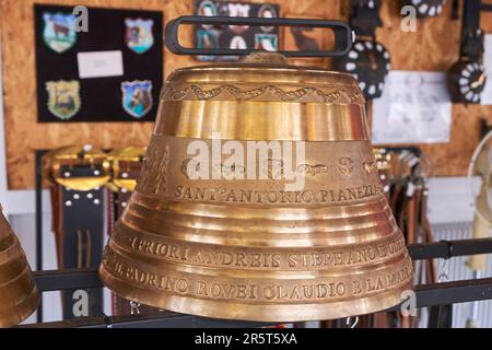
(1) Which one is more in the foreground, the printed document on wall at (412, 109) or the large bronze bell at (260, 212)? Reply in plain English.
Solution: The large bronze bell is closer to the camera.
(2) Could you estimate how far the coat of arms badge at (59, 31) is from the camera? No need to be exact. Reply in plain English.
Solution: Maybe 7 ft.
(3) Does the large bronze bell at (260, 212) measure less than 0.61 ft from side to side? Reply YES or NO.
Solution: NO
